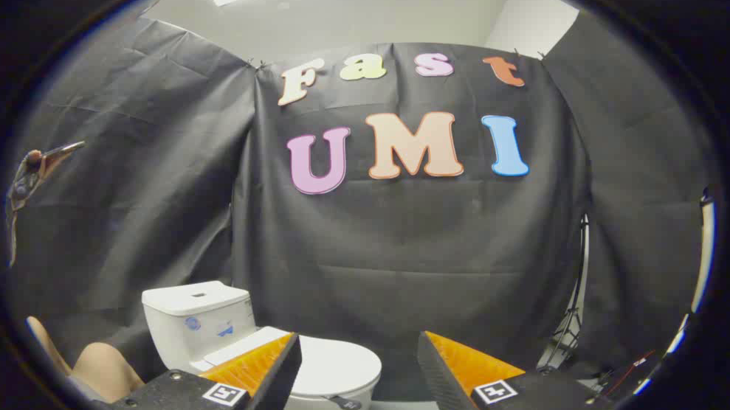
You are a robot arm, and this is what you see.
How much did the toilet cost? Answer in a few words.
Can't tell from the photo.
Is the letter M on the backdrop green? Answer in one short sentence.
No, the letter M is orange or tan.
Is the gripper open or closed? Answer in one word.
Open
What's the as-the-crow-flies distance from the spot at 281,69 to the spot at 181,271 in cm?
~144.0 cm
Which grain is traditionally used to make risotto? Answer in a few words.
Short-grain rice, such as arborio.
Tell me how far into the scene the toilet at pixel 336,366 sits, measured from the camera. Answer in cm.
~46.1 cm
What's the 3D distance the toilet at pixel 336,366 to the spot at 238,181 in cm?
~98.3 cm
